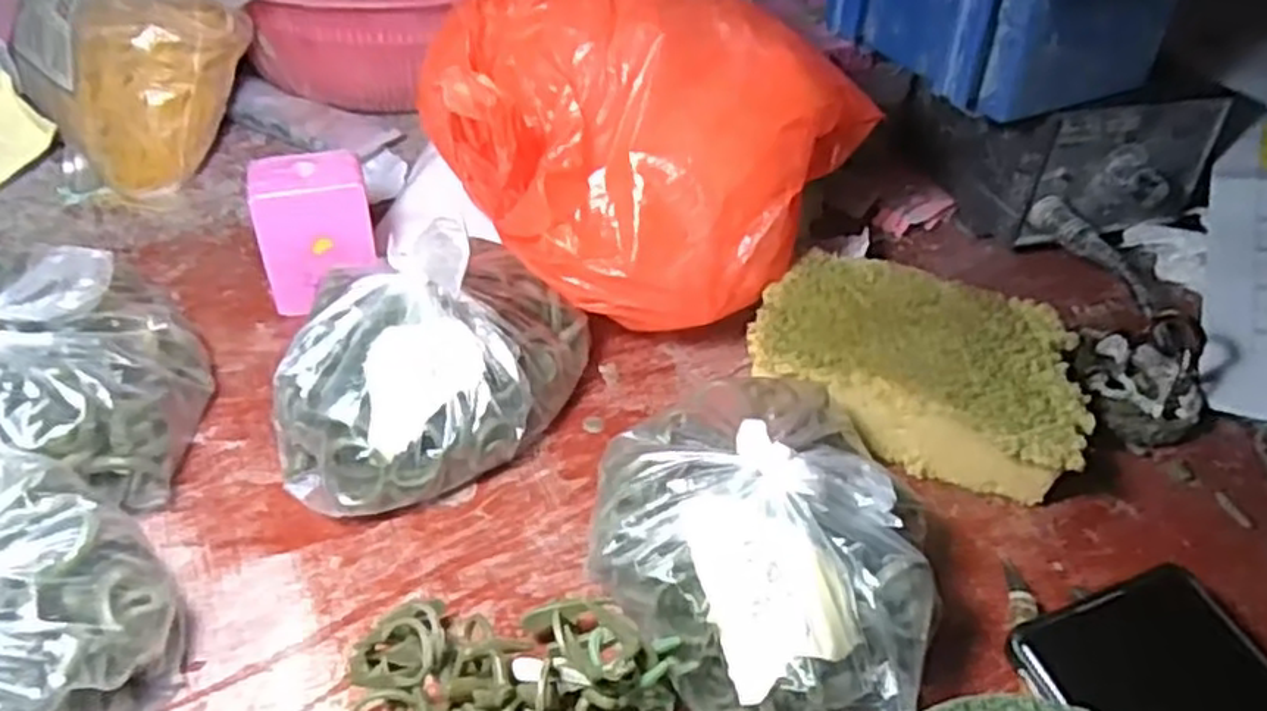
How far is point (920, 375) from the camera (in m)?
0.384
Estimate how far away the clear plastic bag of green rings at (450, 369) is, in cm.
37.2
